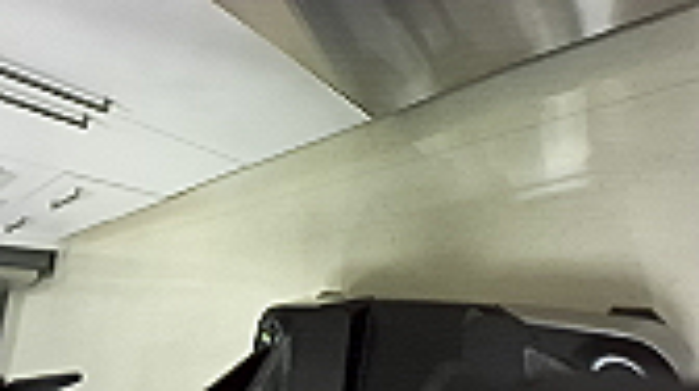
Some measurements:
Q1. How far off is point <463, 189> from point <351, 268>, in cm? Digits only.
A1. 35.1

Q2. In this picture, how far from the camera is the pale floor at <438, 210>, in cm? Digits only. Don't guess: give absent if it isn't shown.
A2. 88.5

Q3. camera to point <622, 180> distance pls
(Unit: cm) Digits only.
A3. 70.2

